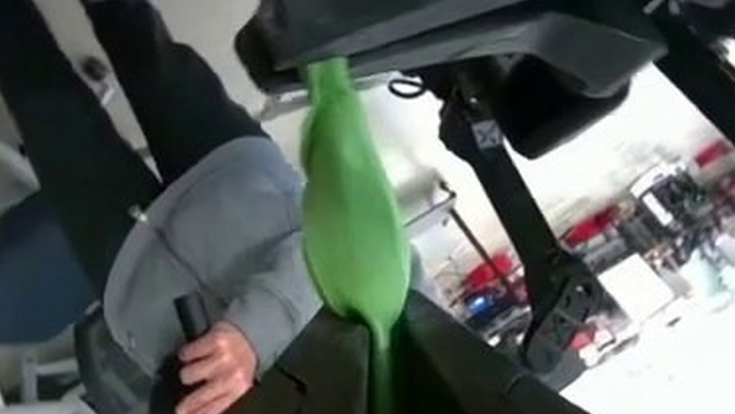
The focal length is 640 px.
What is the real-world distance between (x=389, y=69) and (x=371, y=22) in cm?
1.5

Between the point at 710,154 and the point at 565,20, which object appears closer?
the point at 565,20

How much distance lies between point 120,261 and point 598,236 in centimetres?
370.2

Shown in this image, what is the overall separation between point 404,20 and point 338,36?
0.011 m

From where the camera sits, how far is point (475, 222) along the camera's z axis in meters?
3.786

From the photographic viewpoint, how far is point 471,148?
759 mm

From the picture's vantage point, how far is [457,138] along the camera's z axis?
0.781 m

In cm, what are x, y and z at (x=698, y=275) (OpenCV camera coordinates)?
(194.5, 40.4, 384.7)

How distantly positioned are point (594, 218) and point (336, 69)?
13.898 feet

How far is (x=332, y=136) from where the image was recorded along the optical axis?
104mm

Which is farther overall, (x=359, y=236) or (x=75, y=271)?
(x=75, y=271)

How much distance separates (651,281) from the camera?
3945 millimetres

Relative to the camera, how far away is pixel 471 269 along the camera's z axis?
12.293 ft

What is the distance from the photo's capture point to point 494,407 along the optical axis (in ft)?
0.222

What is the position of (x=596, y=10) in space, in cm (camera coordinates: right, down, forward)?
(4.3, -3.7, 12.2)

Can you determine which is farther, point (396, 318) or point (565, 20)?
point (565, 20)

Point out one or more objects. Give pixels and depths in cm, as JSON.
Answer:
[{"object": "leaf", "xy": [351, 226], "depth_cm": 10.1}]

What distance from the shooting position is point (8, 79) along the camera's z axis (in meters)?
0.982
